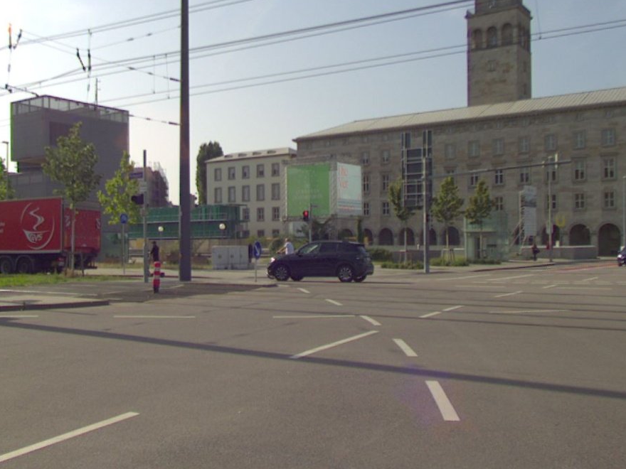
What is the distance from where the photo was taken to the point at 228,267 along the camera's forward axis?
4345 cm

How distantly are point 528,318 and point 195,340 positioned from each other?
6206 millimetres

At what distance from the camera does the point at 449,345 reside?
9735 mm

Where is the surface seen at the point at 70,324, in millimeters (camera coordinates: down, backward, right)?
(1538, -12020, -4263)

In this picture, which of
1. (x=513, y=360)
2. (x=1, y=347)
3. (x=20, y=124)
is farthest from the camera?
(x=20, y=124)

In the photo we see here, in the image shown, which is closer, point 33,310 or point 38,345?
point 38,345

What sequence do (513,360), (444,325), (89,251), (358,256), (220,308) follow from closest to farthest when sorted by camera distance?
(513,360) < (444,325) < (220,308) < (358,256) < (89,251)

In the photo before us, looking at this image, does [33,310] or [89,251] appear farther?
[89,251]

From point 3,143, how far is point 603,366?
46.4 meters

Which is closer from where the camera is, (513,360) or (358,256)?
(513,360)

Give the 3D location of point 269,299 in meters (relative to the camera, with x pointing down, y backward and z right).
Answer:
(1.55, -17.38, -1.08)

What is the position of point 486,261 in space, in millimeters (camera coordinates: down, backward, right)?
(2031, -58256, 13237)

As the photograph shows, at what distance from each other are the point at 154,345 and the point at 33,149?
50626 mm

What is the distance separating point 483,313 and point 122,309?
7175 millimetres

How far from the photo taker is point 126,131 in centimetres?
6243

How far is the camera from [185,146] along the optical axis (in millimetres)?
26213

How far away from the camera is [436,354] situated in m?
9.03

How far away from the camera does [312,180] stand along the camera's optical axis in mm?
60670

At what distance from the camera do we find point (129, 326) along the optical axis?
11.6 m

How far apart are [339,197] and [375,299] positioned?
43.2 meters

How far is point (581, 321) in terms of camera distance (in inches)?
501

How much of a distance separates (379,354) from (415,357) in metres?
0.43

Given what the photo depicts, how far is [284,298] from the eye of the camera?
59.1 ft
